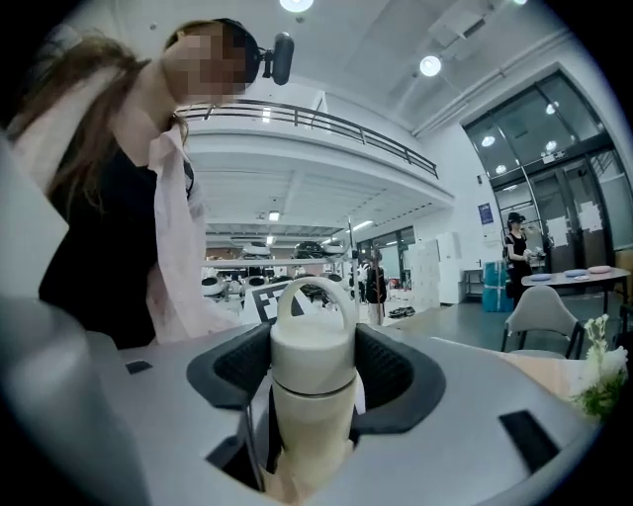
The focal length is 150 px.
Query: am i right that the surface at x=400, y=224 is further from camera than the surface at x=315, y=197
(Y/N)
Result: Y.
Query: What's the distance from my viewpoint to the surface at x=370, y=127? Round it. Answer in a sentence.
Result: From where the picture was taken, the surface at x=370, y=127 is about 276 centimetres away.
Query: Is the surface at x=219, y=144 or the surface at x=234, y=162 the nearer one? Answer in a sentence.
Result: Of the surface at x=219, y=144 and the surface at x=234, y=162, nearest the camera position is the surface at x=219, y=144.
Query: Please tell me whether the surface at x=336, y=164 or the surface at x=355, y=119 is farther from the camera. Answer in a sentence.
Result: In this photo, of the surface at x=336, y=164 and the surface at x=355, y=119, the more distant one is the surface at x=355, y=119.
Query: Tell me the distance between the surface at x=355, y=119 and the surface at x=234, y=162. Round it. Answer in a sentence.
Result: The actual distance between the surface at x=355, y=119 and the surface at x=234, y=162 is close to 288 centimetres.
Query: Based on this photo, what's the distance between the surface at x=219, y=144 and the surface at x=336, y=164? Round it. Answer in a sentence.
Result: The segment joining the surface at x=219, y=144 and the surface at x=336, y=164 has a length of 151 centimetres.
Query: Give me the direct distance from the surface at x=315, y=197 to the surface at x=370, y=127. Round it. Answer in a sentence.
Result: From the surface at x=315, y=197 to the surface at x=370, y=127 it is 214 centimetres.
